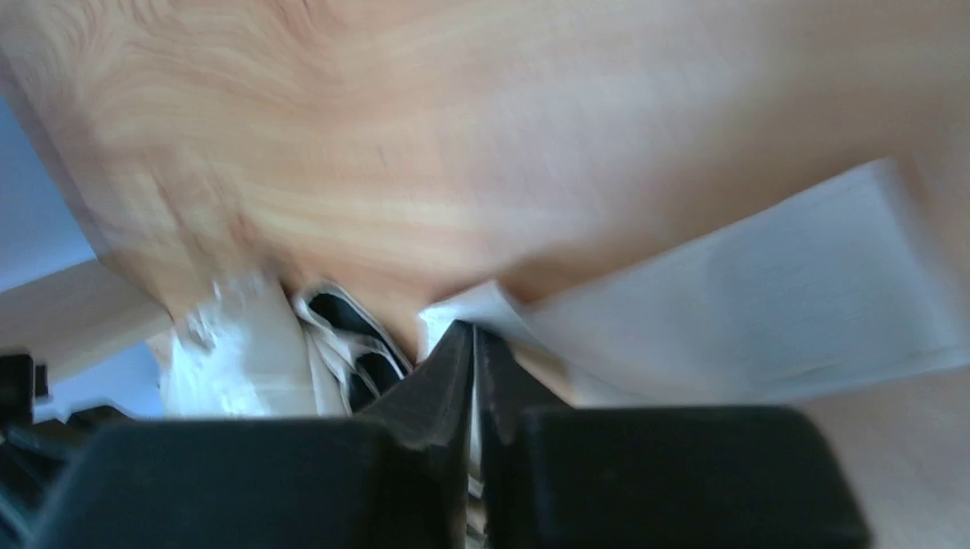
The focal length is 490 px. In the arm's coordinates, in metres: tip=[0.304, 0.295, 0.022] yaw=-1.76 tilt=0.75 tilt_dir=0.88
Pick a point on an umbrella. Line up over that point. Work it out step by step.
Umbrella: pixel (732, 286)
Spot straight below the gripper: (478, 317)
Offset right in the image ≈ 0.067 m
Offset up in the image ≈ 0.038 m
Image right, in the arm's axes = (cos(yaw), sin(yaw)) = (cos(-1.76), sin(-1.76)) = (-0.188, -0.982)
Image up, in the arm's axes = (-sin(yaw), cos(yaw)) = (0.982, -0.188)
Move = offset right × image right + offset up × image up = 0.067 × (-0.188, -0.982) + 0.038 × (0.982, -0.188) = (0.025, -0.073) m
Goal = tip + move = (0.304, 0.295) + (0.025, -0.073) = (0.329, 0.222) m
Distance to move = √(0.025² + (-0.073)²) = 0.077 m
Lined up before moving (within 0.02 m)? 0.077 ≥ 0.02, so no
